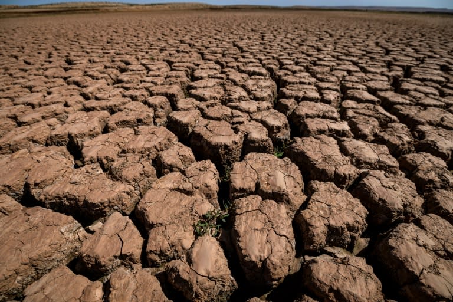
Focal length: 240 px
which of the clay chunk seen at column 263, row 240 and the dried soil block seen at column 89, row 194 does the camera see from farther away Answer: The dried soil block
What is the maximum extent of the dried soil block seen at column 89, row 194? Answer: 31.3 cm
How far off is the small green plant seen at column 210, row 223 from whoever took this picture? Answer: 74.7 cm
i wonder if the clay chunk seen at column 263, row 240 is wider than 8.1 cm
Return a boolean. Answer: True
